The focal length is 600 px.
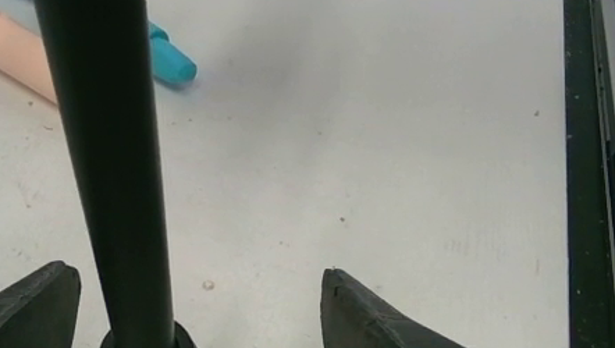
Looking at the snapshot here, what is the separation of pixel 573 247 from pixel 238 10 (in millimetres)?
293

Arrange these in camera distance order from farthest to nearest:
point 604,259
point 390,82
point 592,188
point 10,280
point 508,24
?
point 508,24, point 390,82, point 592,188, point 604,259, point 10,280

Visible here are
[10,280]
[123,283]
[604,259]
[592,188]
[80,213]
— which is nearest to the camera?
[123,283]

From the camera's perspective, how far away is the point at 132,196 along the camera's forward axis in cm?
7.7

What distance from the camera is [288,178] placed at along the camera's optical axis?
36.3cm

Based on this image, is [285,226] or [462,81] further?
[462,81]

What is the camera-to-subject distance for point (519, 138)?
41.7cm

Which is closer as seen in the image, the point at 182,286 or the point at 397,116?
the point at 182,286

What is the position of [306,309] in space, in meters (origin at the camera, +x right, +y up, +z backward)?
(-0.001, -0.068, -0.301)

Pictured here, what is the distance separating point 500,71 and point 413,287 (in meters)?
0.21

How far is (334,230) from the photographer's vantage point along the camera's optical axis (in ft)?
1.12

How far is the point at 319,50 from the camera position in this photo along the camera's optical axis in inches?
18.09

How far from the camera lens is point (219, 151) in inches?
14.63

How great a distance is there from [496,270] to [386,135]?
112mm

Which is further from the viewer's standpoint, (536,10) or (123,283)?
(536,10)

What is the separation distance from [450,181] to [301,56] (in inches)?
5.78

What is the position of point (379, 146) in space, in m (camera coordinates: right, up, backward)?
(0.043, 0.017, -0.393)

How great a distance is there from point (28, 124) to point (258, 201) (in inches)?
6.19

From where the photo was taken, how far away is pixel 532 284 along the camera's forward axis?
1.094 ft

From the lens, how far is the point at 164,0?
1.585ft

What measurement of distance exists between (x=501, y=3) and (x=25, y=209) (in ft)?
1.36

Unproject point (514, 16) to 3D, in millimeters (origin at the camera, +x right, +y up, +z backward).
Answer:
(164, 127, -524)

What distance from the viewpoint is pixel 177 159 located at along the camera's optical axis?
0.36m
